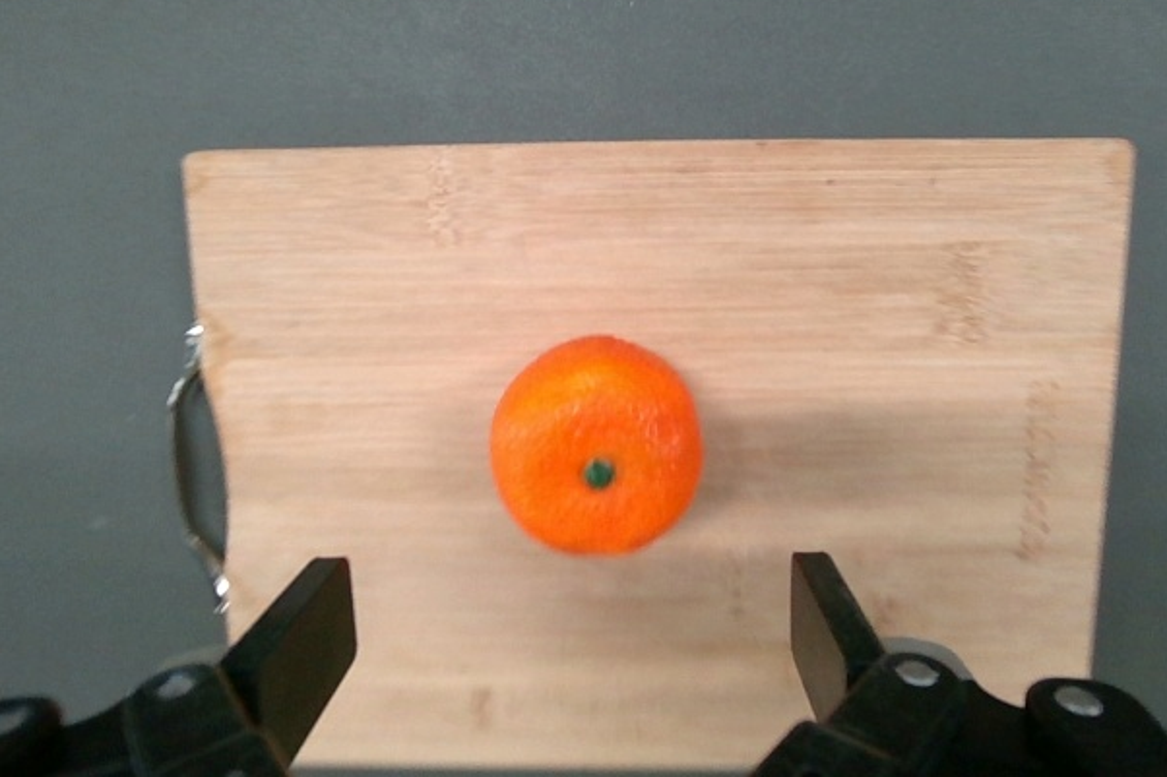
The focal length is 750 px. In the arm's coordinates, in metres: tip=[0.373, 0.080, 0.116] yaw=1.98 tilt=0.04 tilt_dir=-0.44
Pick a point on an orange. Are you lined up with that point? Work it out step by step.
Orange: at (599, 442)
Where the gripper would land: (593, 508)
Offset right in the picture ≈ 0.002 m
Offset up in the picture ≈ 0.020 m
Picture right, in the arm's axes = (cos(yaw), sin(yaw)) = (cos(1.98), sin(1.98)) = (-0.398, 0.917)
Picture up, in the arm's axes = (-sin(yaw), cos(yaw)) = (-0.917, -0.398)
Move = offset right × picture right + offset up × picture up = 0.002 × (-0.398, 0.917) + 0.020 × (-0.917, -0.398) = (-0.019, -0.006) m
Target = tip + move = (0.373, 0.080) + (-0.019, -0.006) = (0.354, 0.074) m
Distance to move = √((-0.019)² + (-0.006)²) = 0.01992 m
Lined up (within 0.02 m)? 0.01992 < 0.02, so yes
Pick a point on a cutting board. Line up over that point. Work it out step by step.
Cutting board: at (927, 351)
Where the gripper would land: (593, 508)
Offset right in the picture ≈ 0.116 m
Offset up in the picture ≈ 0.037 m
Picture right, in the arm's axes = (cos(yaw), sin(yaw)) = (cos(1.98), sin(1.98)) = (-0.398, 0.917)
Picture up, in the arm's axes = (-sin(yaw), cos(yaw)) = (-0.917, -0.398)
Move = offset right × picture right + offset up × picture up = 0.116 × (-0.398, 0.917) + 0.037 × (-0.917, -0.398) = (-0.080, 0.092) m
Target = tip + move = (0.373, 0.080) + (-0.080, 0.092) = (0.293, 0.172) m
Distance to move = √((-0.080)² + 0.092²) = 0.122 m
Already lined up (within 0.02 m)? 0.122 ≥ 0.02, so no
